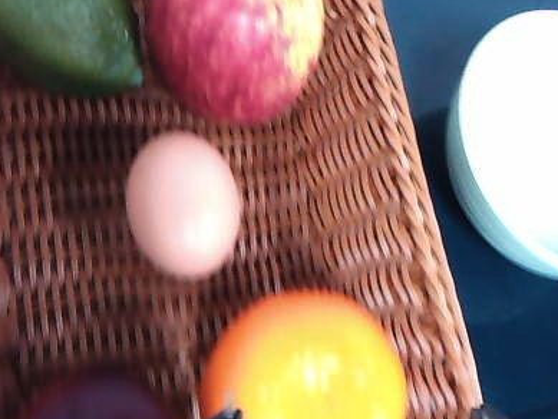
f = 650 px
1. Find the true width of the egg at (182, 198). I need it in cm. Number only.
4.3
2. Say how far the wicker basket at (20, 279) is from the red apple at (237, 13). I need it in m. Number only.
0.134
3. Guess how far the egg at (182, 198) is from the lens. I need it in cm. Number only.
25.1
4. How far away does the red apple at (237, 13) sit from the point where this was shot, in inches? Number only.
9.6
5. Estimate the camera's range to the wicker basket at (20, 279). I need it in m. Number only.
0.259
